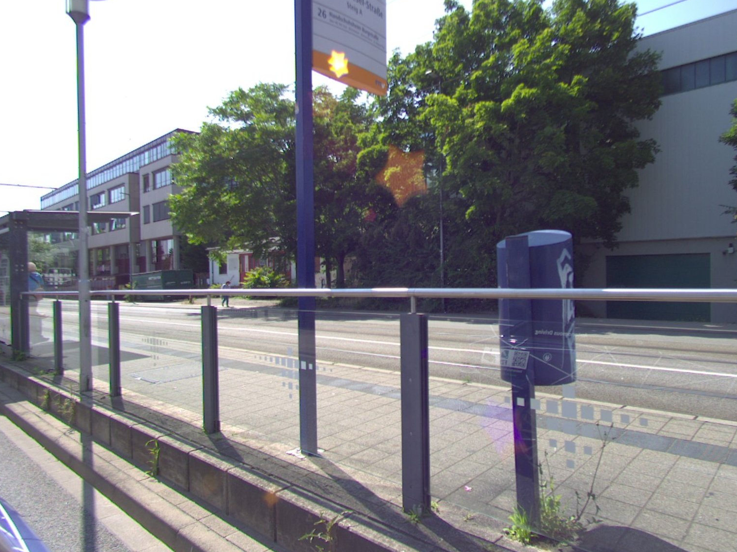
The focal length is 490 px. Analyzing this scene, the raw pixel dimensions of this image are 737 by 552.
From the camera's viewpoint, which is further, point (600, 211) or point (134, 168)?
point (134, 168)

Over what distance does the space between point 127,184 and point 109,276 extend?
43.5 feet

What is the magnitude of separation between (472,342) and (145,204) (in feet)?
184

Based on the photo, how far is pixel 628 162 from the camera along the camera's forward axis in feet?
58.6

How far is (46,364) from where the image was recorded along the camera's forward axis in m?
7.11

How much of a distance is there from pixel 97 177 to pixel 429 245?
69324mm

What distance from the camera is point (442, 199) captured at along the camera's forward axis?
19.4 metres

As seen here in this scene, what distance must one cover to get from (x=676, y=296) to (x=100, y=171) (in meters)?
75.0

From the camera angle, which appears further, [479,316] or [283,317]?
[283,317]

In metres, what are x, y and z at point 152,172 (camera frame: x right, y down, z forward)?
(-23.84, -11.10, 55.28)

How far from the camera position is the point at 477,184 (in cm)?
1549

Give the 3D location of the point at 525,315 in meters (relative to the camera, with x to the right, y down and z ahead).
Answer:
(5.44, 1.35, 16.59)

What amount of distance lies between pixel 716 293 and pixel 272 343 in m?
17.4

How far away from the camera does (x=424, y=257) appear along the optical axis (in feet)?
66.9

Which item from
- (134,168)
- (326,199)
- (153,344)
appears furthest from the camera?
(134,168)

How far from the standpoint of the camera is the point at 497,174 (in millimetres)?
15690

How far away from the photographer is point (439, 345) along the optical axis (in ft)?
28.0

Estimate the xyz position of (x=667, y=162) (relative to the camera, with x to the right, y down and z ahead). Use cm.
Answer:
(1211, -448, 1916)

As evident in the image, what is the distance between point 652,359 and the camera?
651 centimetres

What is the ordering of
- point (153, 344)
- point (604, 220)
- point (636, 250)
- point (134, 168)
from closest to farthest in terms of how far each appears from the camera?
point (153, 344), point (604, 220), point (636, 250), point (134, 168)

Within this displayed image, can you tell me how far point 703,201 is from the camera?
18.3m

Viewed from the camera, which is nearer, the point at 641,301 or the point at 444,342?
the point at 444,342

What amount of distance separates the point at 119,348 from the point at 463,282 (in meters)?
8.13
